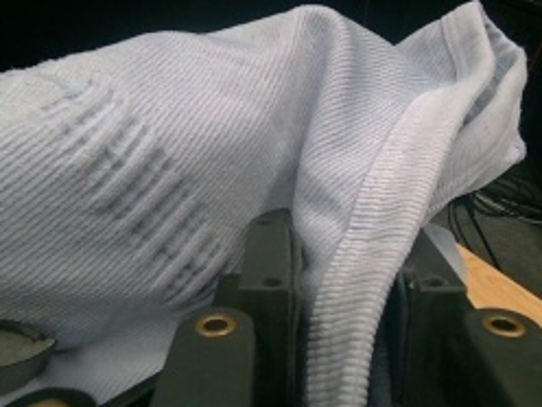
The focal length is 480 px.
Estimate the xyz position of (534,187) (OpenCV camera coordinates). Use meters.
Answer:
(1.002, -0.062, 1.764)

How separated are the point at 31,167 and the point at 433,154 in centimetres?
6.9

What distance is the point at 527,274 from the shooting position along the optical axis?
4.690 ft

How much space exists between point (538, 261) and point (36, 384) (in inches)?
65.88

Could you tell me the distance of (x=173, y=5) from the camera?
1126mm

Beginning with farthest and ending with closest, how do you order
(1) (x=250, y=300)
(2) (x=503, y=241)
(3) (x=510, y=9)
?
1. (2) (x=503, y=241)
2. (3) (x=510, y=9)
3. (1) (x=250, y=300)

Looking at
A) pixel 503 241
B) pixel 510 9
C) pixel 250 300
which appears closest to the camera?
pixel 250 300

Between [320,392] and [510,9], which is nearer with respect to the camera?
[320,392]

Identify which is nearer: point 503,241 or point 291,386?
point 291,386

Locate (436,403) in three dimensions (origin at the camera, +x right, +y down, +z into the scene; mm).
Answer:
(27, 32, 74)

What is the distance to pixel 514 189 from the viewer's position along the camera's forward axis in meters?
1.777

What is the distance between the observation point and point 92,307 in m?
0.083

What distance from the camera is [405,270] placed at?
0.248ft

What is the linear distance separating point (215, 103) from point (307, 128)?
1.9cm

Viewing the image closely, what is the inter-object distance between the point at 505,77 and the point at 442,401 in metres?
0.083

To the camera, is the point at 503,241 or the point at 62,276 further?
the point at 503,241

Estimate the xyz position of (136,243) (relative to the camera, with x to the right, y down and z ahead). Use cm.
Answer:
(-2.3, 0.7, 8.3)

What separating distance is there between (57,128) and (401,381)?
7.0 cm

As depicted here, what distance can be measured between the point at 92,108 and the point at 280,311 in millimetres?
48

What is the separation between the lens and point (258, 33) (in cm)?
9.9

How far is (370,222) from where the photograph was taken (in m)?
0.080

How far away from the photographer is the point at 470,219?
158.9 centimetres

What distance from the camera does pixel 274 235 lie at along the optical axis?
0.277 ft
